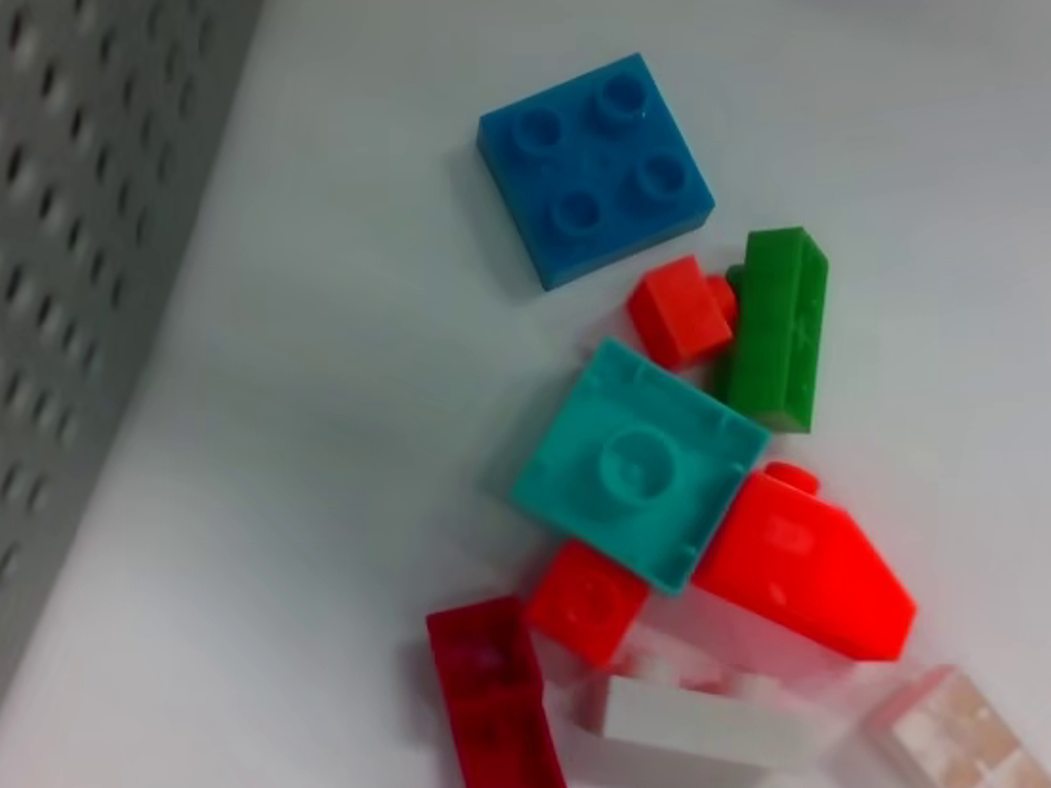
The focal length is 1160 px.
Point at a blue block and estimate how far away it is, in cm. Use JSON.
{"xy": [594, 168], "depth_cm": 19.6}
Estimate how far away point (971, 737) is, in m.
0.180
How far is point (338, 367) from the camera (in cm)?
19.8
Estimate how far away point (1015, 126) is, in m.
0.211
